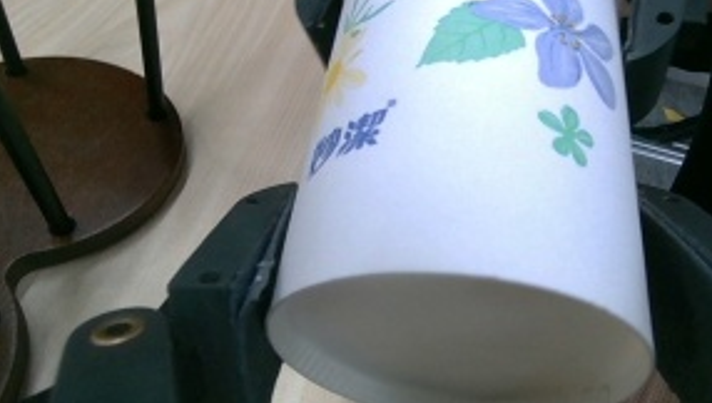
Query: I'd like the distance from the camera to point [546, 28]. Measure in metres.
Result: About 0.068 metres
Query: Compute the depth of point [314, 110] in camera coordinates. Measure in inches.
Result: About 10.8 inches
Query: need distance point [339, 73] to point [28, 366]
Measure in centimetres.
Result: About 16.1 centimetres
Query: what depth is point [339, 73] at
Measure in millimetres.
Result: About 79 millimetres
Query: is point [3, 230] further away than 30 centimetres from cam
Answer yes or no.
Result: No
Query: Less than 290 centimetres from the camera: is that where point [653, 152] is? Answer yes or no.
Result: Yes
